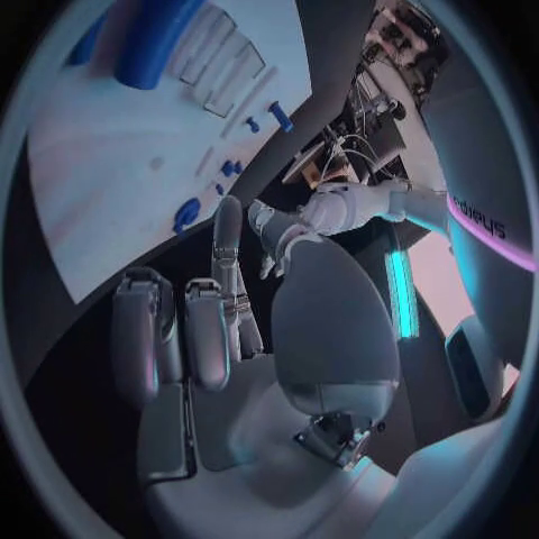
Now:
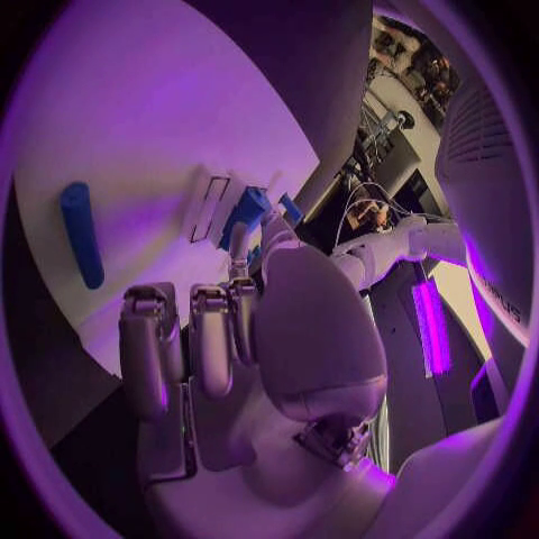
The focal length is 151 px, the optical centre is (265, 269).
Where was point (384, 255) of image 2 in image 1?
[366, 205]
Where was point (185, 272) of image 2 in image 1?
[160, 139]
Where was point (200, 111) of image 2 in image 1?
out of view
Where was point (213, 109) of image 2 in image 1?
out of view
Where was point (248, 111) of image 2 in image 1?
out of view
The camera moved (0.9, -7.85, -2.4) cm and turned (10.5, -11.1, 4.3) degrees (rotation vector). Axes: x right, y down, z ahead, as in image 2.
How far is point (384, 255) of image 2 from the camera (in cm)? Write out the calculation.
Match in image 1: (366, 205)
Lens distortion: too large to triangulate
Estimated depth ≈ 34.7 cm
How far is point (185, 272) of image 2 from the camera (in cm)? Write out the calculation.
Match in image 1: (160, 139)
Lens distortion: too large to triangulate
Estimated depth ≈ 17.0 cm
